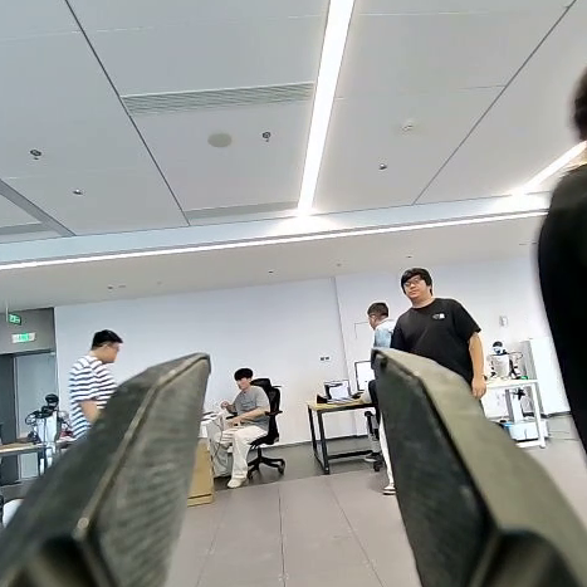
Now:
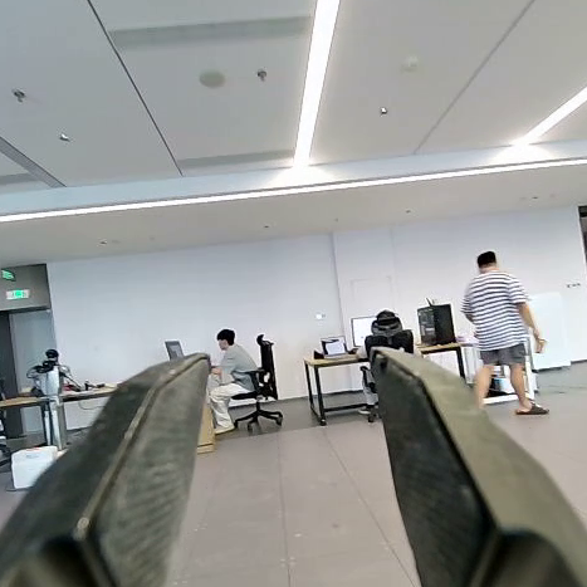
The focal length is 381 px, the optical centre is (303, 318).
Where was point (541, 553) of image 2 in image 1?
on the gripper
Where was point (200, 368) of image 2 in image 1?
on the gripper
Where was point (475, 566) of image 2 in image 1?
on the gripper
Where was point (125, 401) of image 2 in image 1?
on the gripper
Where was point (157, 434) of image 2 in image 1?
on the gripper
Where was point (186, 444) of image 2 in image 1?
on the gripper
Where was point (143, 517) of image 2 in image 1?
on the gripper
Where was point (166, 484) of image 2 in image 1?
on the gripper
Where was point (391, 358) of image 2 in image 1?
on the gripper
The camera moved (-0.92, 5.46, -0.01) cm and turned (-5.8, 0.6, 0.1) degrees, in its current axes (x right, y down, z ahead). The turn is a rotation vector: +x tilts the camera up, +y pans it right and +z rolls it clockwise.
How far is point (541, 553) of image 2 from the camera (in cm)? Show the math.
In image 1: it moves with the camera, so can't triangulate
Depth ≈ 5.0 cm
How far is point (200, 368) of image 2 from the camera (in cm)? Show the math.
In image 1: it moves with the camera, so can't triangulate
Depth ≈ 9.3 cm
